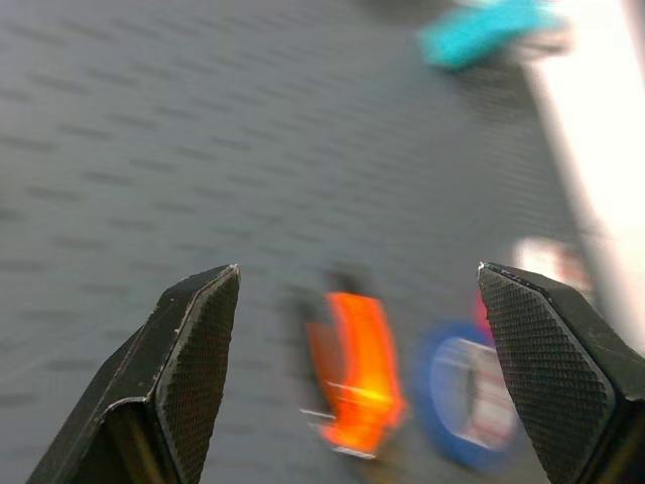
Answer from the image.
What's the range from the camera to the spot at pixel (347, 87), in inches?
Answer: Approximately 14.4 in.
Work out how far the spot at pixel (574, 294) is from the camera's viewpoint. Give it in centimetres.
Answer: Approximately 7.8 cm.
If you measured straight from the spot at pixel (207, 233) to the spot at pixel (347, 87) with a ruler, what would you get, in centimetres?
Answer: Approximately 20.1 cm.
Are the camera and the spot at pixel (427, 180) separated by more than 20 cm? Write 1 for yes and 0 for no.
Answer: 1
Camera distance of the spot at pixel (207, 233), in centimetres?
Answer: Approximately 25.7 cm.
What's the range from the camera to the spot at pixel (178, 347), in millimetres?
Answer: Approximately 67 mm.
